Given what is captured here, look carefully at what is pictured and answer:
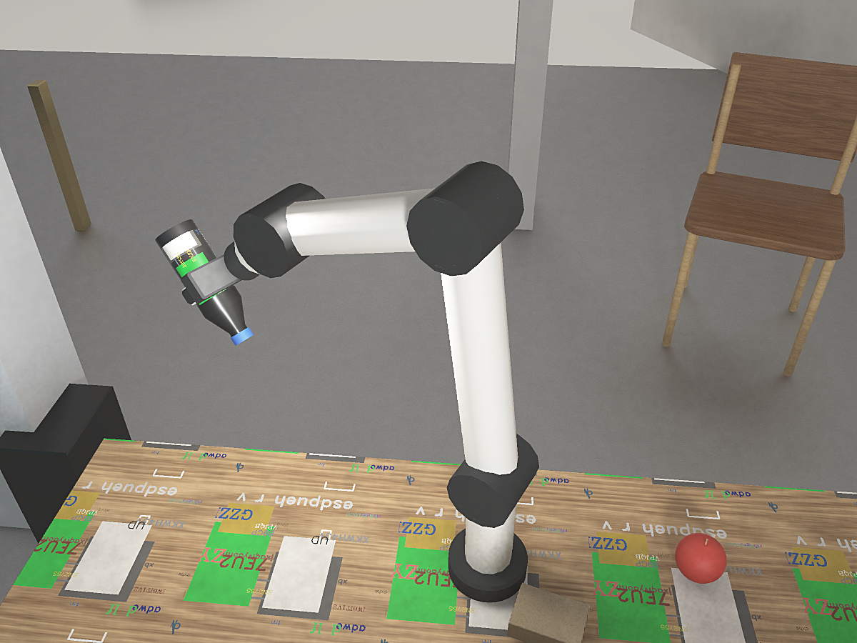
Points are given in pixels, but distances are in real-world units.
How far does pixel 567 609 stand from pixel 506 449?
0.259 metres

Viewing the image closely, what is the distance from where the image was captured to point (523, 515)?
1127 millimetres

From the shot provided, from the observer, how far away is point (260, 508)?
1.140 metres

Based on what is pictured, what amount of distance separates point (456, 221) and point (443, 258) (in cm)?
4.7

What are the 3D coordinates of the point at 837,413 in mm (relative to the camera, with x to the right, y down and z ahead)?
(1223, 275, 2211)

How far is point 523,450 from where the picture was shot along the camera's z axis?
926 mm

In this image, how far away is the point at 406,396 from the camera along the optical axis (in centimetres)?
228.0

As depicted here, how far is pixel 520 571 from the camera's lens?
39.69 inches

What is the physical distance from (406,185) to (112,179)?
4.576 feet

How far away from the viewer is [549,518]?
1.122 m

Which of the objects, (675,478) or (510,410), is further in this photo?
(675,478)

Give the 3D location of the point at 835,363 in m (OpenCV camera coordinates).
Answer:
(1.321, 0.135, 2.397)

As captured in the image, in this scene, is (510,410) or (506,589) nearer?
(510,410)

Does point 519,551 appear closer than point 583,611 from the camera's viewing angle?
No

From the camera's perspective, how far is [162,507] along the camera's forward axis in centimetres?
114.1

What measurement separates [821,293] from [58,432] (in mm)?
2064

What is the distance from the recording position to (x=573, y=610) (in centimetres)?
96.5
